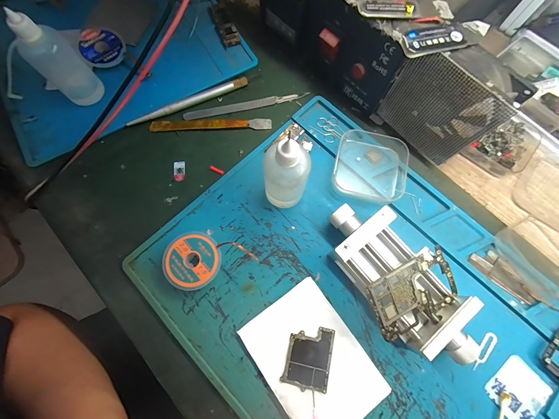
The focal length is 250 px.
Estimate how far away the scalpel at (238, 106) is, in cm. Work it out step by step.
Edge pixels: (182, 118), (309, 94)
Actual size parallel to the image plane ≈ 13.3 cm
Size in pixels = √((309 − 182)² + (118 − 94)²) = 129 px
Distance from the camera = focal length × actual size / size in pixels = 250 × 13.3 / 129 = 25.8 cm
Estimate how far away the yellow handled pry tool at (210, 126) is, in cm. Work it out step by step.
Edge pixels: (149, 125), (271, 123)
Actual size parallel to the image plane ≈ 12.2 cm
Size in pixels = √((271 − 149)² + (125 − 123)²) = 122 px
Distance from the camera = focal length × actual size / size in pixels = 250 × 12.2 / 122 = 25.0 cm
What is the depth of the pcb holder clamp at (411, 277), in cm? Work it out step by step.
Edge pixels: (344, 203), (469, 364)
Actual size parallel to the image plane ≈ 15.9 cm
Size in pixels = √((469 − 344)² + (364 − 203)²) = 204 px
Distance from the camera = focal length × actual size / size in pixels = 250 × 15.9 / 204 = 19.5 cm
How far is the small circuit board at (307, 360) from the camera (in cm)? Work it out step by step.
Edge pixels: (322, 327), (313, 391)
Actual size parallel to the image plane ≈ 4.9 cm
Size in pixels = √((322 − 313)² + (391 − 327)²) = 65 px
Distance from the camera = focal length × actual size / size in pixels = 250 × 4.9 / 65 = 18.8 cm
